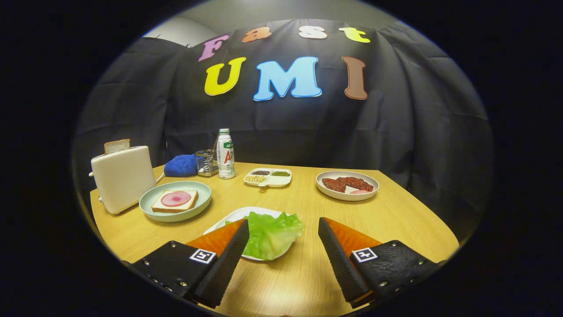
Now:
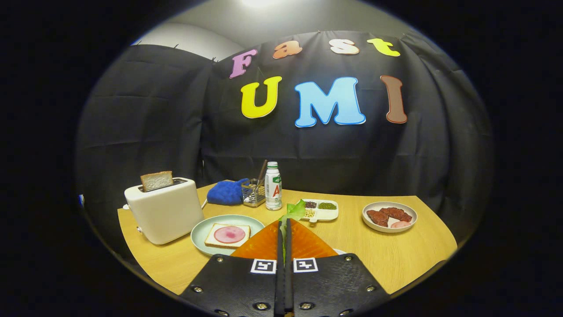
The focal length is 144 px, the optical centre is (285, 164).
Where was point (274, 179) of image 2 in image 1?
[225, 144]
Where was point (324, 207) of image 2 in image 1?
[277, 175]
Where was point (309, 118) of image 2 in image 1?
[267, 92]
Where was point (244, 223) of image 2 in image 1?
[192, 188]
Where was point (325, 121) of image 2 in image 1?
[282, 94]
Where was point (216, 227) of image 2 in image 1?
[165, 193]
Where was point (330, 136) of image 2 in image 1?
[286, 108]
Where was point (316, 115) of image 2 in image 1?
[274, 89]
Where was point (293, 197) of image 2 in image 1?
[248, 168]
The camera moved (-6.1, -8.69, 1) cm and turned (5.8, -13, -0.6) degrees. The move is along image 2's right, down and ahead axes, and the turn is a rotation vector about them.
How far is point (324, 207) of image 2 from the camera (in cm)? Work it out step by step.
Same point in image 1: (277, 175)
Lens distortion: too large to triangulate
Depth by eye ≈ 50.4 cm
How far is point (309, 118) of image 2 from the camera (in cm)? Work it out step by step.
Same point in image 1: (267, 92)
Lens distortion: too large to triangulate
Depth by eye ≈ 69.7 cm
